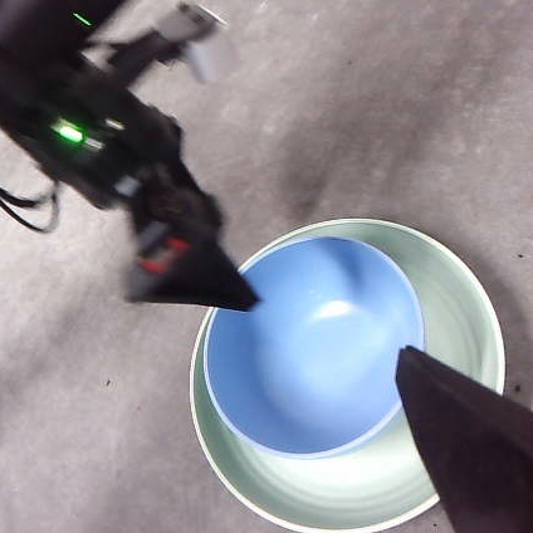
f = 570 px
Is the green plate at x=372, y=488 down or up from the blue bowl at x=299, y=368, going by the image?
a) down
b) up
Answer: a
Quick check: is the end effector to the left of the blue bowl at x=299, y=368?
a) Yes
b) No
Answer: a
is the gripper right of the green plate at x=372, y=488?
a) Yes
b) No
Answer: b
